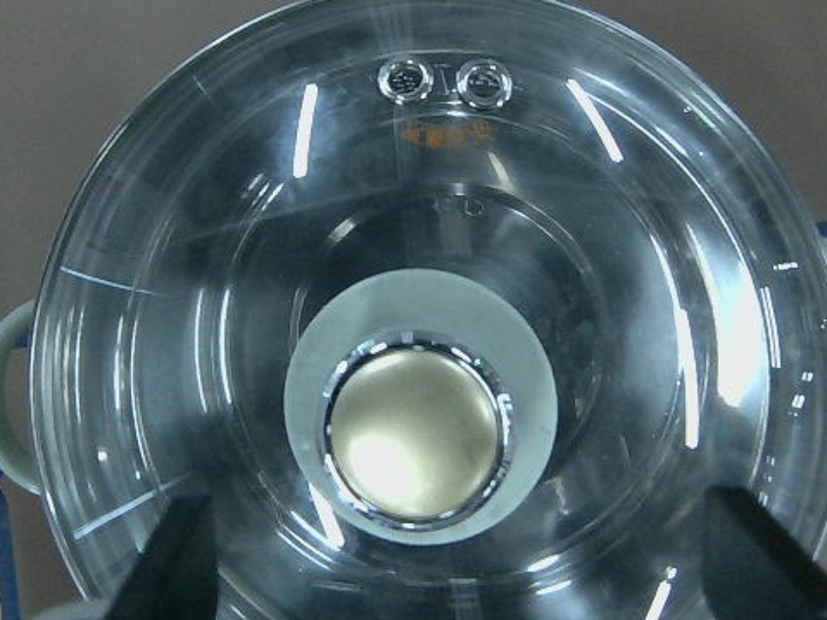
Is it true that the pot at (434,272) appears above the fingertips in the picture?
yes
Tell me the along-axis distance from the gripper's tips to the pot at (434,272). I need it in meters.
0.056
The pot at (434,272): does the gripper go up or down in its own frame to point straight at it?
up
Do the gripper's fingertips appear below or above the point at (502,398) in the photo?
below
